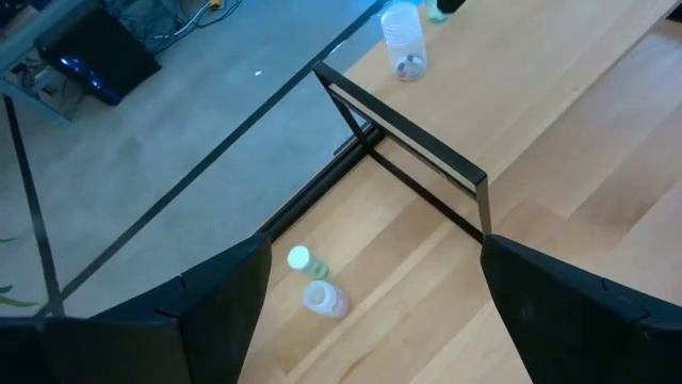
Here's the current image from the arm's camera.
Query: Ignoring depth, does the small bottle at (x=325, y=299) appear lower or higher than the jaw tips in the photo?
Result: lower
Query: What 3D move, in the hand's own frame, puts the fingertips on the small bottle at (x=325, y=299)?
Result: 3.0 centimeters left, 16.6 centimeters down, 19.9 centimeters forward
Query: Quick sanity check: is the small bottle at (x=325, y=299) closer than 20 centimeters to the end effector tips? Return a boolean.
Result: false
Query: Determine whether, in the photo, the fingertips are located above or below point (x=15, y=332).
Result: above
